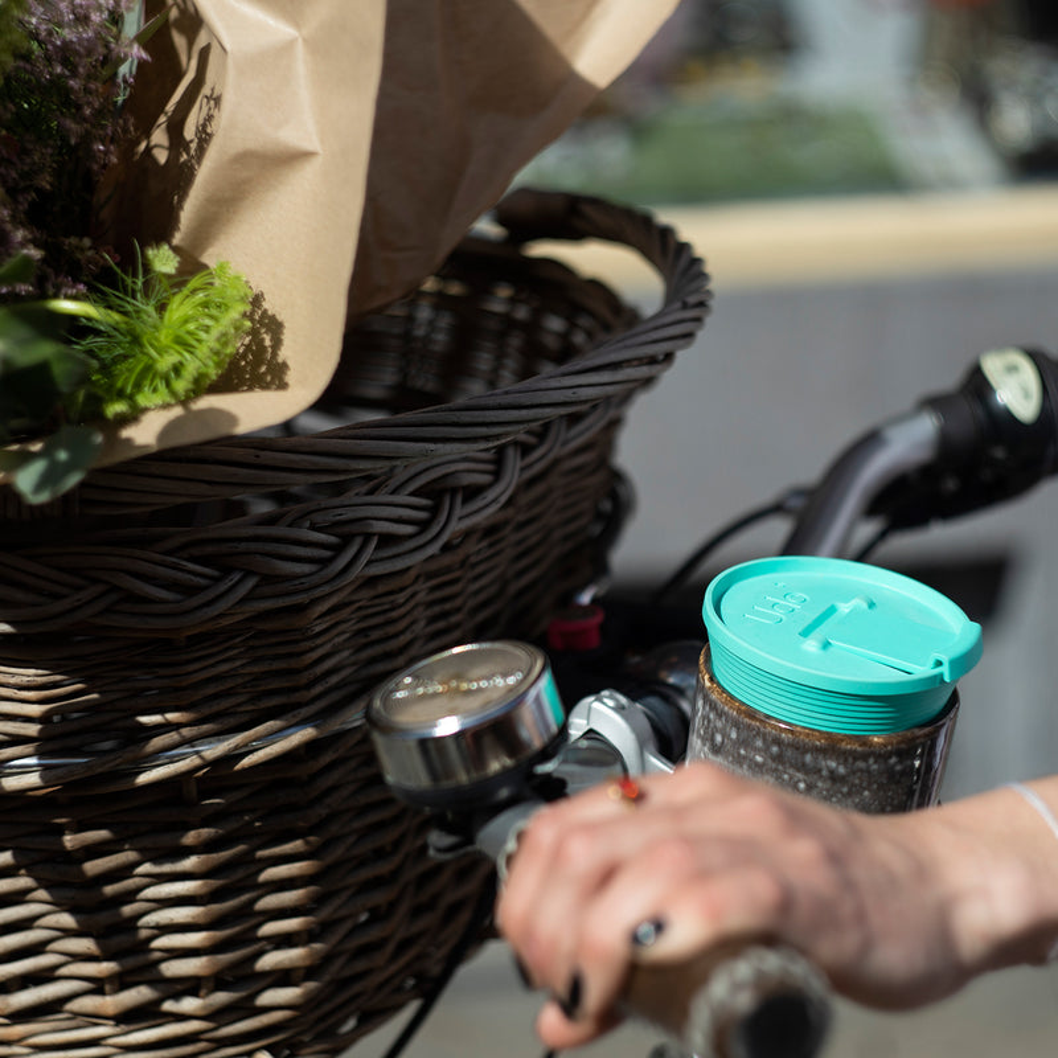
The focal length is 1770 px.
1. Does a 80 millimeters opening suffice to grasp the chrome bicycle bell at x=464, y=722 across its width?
yes
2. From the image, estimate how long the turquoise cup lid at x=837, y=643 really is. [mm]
91 millimeters
